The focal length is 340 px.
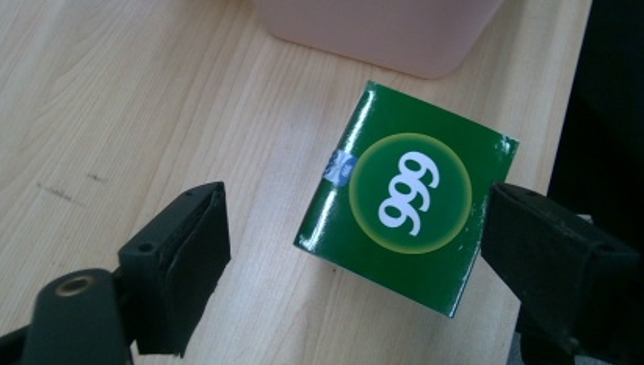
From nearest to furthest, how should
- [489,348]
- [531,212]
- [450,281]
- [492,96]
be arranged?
[531,212]
[450,281]
[489,348]
[492,96]

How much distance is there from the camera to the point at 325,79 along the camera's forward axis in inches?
9.82

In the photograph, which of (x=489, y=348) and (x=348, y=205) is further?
(x=489, y=348)

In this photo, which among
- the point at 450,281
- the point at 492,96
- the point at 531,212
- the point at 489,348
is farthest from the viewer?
the point at 492,96

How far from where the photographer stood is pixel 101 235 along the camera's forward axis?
23.6 centimetres

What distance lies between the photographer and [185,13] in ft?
0.867

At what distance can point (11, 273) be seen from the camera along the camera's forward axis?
0.234 metres

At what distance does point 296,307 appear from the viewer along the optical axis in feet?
0.727

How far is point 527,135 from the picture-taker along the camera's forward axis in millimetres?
233

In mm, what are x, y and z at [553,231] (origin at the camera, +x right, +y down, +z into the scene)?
(49, 10, 72)

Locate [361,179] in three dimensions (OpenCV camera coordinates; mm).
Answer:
(18, -1, 154)

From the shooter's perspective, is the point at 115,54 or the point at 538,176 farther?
the point at 115,54

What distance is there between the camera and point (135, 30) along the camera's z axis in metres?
0.264

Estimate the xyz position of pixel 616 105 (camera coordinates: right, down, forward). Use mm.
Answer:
(212, -55, 244)

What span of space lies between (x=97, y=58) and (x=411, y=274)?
0.277m

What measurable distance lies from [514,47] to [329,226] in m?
0.204

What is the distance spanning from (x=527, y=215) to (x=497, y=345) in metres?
0.170

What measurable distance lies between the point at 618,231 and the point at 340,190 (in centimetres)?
27.5

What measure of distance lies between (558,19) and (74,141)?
369 millimetres

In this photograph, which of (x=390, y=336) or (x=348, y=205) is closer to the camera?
(x=348, y=205)

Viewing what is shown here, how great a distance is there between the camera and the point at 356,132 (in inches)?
6.24

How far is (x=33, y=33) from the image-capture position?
26.7 centimetres

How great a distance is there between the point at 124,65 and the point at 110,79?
0.015m
